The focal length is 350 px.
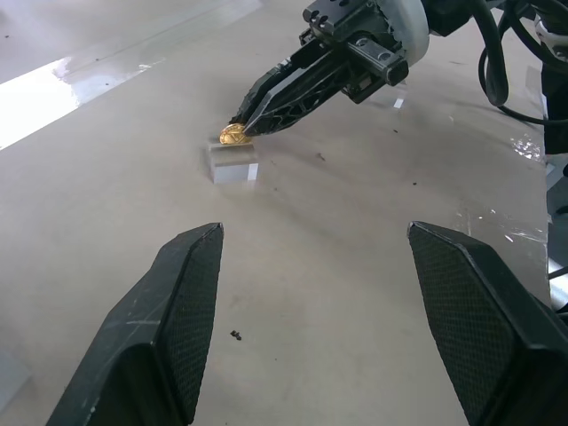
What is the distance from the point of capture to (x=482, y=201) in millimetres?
243

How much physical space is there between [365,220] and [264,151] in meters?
0.080

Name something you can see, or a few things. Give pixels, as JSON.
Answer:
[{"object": "clear holder", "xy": [232, 163]}]

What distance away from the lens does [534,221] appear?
239 mm

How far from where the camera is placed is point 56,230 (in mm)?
170

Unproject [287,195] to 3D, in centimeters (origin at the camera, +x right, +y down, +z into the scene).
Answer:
(0.4, -1.2, 21.1)

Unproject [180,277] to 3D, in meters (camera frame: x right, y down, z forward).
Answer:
(-0.020, 0.012, 0.069)

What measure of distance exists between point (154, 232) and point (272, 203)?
0.219ft

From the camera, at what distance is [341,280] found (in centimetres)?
17.9

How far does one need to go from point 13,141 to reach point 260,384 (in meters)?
0.195

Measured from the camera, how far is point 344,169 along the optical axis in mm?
236

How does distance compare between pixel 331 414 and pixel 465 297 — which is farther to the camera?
pixel 331 414

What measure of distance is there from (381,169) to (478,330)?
7.38 inches

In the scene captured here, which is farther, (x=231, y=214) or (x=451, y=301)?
(x=231, y=214)

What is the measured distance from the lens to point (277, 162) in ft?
0.749

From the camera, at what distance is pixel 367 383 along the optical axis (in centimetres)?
14.7

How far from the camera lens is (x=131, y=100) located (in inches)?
9.63

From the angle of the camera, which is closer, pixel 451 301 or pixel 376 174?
pixel 451 301
